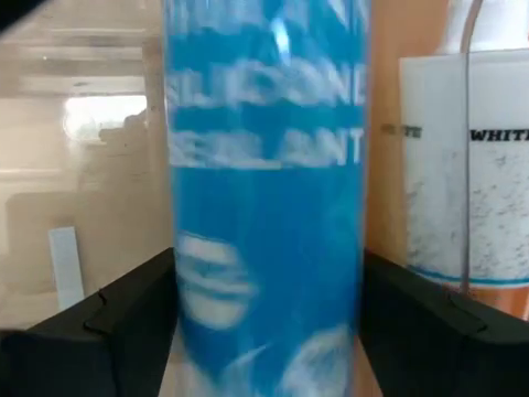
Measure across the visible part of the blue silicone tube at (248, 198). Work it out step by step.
Physical span ~ 4.3 cm
Endpoints: (172, 198), (364, 198)
Apparent span = 364 - 172 = 192 px
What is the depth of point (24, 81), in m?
0.12
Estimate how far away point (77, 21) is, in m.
0.13
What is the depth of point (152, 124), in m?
0.14
